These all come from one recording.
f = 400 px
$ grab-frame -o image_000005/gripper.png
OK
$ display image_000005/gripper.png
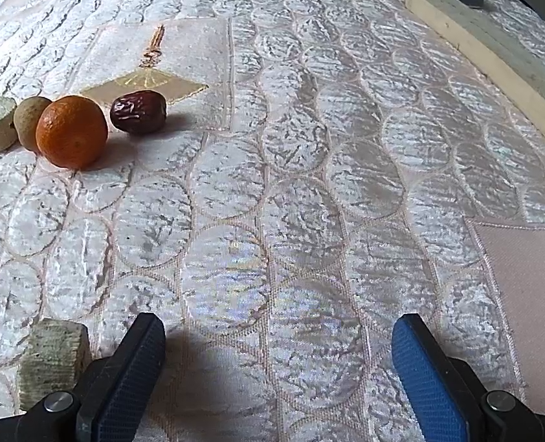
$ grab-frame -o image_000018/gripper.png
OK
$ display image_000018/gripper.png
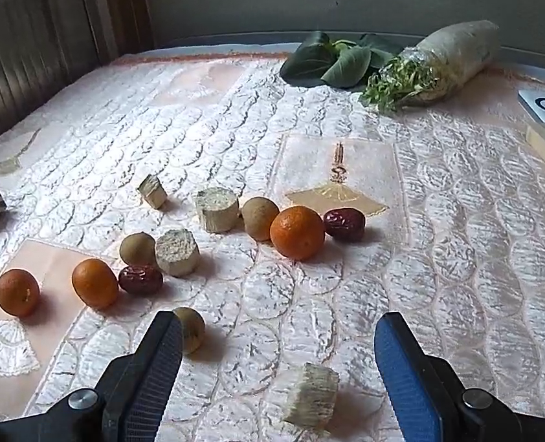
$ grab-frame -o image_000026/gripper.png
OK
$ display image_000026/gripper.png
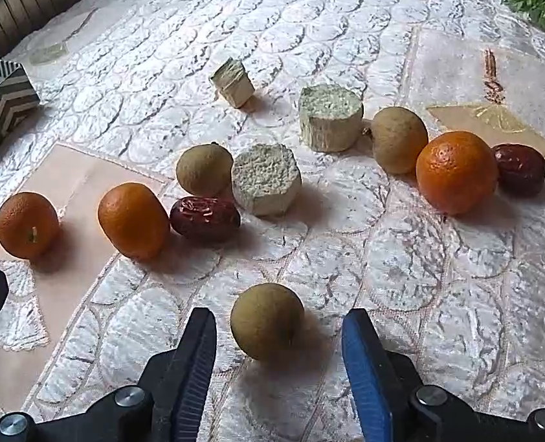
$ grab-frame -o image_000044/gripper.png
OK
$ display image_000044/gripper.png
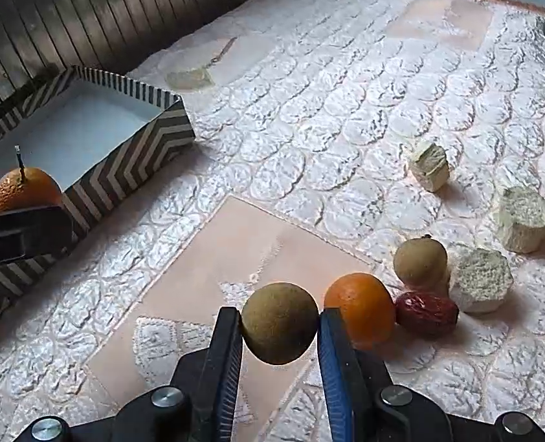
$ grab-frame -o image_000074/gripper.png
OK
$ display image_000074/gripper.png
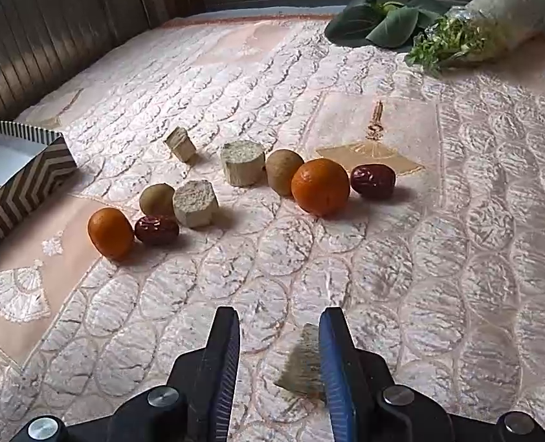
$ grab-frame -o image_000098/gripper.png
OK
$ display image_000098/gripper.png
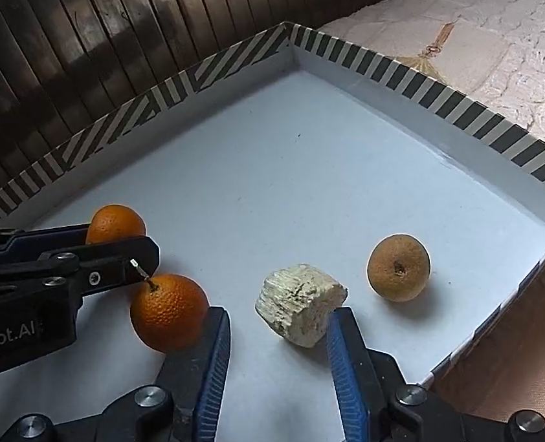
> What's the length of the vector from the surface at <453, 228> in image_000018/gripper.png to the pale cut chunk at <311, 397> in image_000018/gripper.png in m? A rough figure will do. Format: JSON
{"estimate_m": 0.16}
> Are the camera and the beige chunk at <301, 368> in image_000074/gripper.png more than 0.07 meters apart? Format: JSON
{"estimate": true}
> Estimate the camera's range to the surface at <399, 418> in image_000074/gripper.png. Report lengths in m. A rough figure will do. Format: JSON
{"estimate_m": 0.07}
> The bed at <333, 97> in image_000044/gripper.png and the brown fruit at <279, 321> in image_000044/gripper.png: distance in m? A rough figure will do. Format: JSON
{"estimate_m": 0.22}
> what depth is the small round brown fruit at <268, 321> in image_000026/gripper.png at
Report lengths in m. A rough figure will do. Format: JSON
{"estimate_m": 0.12}
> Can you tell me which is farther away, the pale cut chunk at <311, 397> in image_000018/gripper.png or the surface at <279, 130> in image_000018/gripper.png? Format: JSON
{"estimate": "surface at <279, 130> in image_000018/gripper.png"}
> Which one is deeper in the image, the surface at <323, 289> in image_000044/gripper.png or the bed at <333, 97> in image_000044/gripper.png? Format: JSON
{"estimate": "bed at <333, 97> in image_000044/gripper.png"}
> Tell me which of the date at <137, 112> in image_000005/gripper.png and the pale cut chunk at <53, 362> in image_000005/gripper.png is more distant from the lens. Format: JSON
{"estimate": "date"}
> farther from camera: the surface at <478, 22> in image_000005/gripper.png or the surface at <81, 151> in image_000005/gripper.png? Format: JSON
{"estimate": "surface at <478, 22> in image_000005/gripper.png"}
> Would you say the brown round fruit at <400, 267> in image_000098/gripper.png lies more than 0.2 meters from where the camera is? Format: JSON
{"estimate": false}
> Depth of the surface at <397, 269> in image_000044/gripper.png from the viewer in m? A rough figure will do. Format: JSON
{"estimate_m": 0.17}
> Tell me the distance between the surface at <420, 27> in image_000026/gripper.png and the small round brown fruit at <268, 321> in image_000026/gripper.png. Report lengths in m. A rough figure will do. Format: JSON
{"estimate_m": 0.24}
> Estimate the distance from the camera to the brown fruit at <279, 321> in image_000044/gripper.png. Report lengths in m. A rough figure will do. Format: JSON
{"estimate_m": 0.12}
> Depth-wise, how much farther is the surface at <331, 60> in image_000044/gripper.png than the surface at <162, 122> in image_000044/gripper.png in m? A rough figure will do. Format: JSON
{"estimate_m": 0.08}
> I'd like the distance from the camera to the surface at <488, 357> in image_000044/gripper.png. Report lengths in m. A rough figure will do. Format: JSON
{"estimate_m": 0.15}
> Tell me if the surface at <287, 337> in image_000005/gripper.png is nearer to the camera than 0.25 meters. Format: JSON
{"estimate": true}
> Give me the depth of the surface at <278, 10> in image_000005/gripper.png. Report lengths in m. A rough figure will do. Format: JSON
{"estimate_m": 0.27}
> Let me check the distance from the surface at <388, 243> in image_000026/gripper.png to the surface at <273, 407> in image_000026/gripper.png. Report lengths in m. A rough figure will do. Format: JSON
{"estimate_m": 0.07}
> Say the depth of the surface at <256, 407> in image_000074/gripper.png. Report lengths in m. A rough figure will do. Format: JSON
{"estimate_m": 0.16}
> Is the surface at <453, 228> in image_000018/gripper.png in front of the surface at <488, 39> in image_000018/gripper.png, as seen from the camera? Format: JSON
{"estimate": true}
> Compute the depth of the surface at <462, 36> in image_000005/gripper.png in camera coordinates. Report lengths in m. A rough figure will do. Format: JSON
{"estimate_m": 0.23}
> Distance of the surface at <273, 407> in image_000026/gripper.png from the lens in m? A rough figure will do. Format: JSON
{"estimate_m": 0.12}
